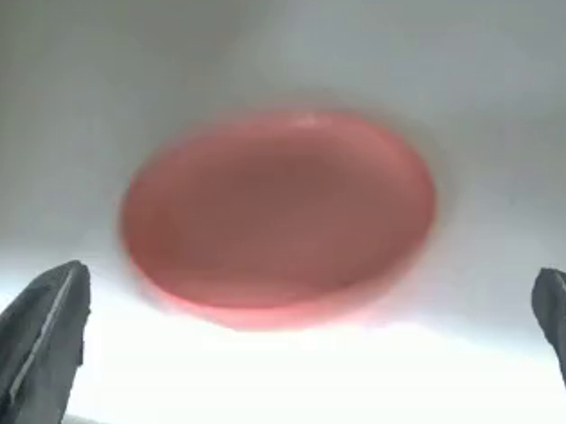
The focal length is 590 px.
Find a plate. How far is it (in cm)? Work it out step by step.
Location: (280, 210)
Edges: (119, 219), (433, 219)
Apparent size = 433 − 119 = 314 px
Physical size ≈ 18.9 cm
Distance = focal length × physical size ÷ apparent size = 590 × 18.9 ÷ 314 = 35.5 cm
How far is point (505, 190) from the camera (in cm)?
36.5
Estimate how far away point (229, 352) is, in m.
0.32
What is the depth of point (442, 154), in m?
0.39
